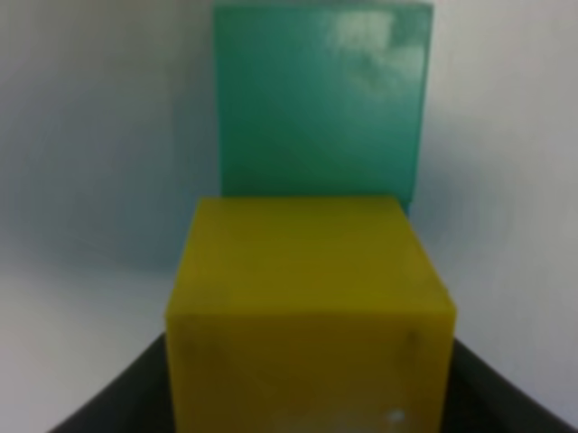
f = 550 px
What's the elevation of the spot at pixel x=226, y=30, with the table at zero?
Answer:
32 millimeters
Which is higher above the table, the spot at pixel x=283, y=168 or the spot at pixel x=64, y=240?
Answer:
the spot at pixel x=283, y=168
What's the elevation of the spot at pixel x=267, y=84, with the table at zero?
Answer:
33 millimeters
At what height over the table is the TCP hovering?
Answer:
51 millimeters
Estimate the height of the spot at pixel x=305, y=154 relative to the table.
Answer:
34 millimeters
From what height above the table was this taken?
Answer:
150 millimeters
